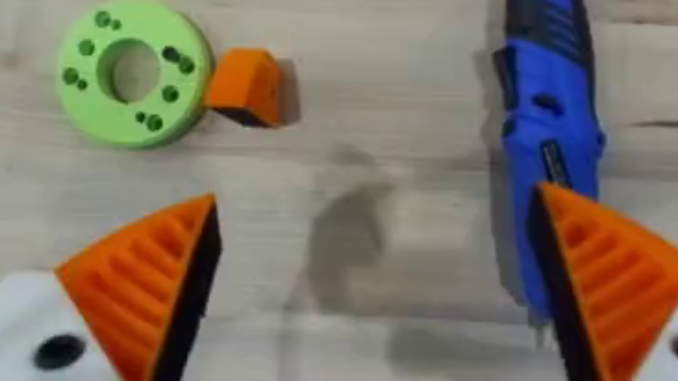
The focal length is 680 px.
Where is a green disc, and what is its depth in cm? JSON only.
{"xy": [147, 122], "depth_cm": 39.4}
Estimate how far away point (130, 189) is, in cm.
41.3
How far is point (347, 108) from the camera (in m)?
0.408
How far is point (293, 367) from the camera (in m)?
0.403
